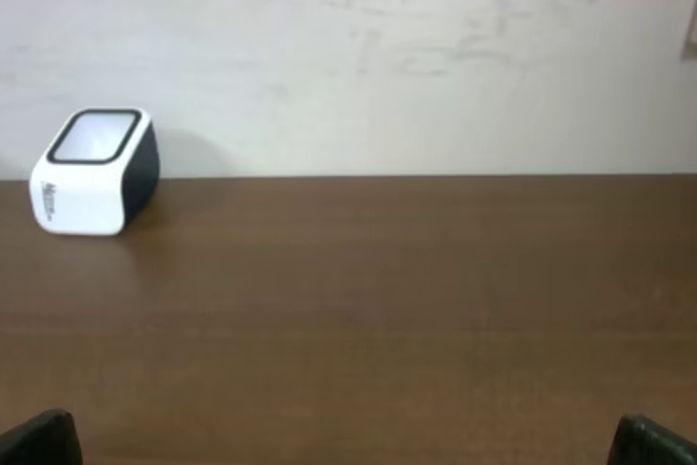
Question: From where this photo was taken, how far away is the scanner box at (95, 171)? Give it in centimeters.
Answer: 49.7 cm

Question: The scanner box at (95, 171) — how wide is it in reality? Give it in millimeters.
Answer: 117 mm

